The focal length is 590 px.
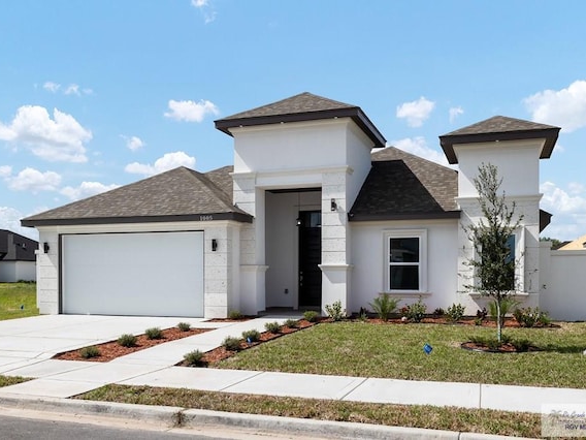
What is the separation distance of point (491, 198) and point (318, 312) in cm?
808

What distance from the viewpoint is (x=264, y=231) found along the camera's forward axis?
18493 mm

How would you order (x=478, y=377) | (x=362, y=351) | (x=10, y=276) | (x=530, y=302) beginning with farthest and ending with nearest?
1. (x=10, y=276)
2. (x=530, y=302)
3. (x=362, y=351)
4. (x=478, y=377)

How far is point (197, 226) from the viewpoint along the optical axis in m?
17.0

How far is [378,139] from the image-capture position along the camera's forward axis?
19.3m

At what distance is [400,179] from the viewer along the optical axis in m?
18.7

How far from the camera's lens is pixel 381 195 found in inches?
702

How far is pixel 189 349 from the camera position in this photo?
11.2 meters

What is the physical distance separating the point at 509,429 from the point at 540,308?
11.2 m

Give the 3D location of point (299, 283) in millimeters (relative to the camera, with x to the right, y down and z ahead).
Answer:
(221, 2099, 19440)

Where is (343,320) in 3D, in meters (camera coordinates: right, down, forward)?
(1.37, 2.75, 16.08)

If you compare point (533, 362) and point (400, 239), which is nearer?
point (533, 362)

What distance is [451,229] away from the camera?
16.6 metres

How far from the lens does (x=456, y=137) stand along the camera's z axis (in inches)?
634

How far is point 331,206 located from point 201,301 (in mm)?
4633

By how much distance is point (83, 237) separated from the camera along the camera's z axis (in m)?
18.3

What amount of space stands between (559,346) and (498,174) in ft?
20.5

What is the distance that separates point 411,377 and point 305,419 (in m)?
2.58

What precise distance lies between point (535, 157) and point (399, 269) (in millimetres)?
4801

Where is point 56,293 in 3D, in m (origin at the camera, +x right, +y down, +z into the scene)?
(-7.39, 2.30, 18.28)

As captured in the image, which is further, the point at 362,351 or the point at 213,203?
the point at 213,203

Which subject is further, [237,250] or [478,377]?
[237,250]

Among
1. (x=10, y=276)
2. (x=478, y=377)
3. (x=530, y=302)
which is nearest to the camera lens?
(x=478, y=377)
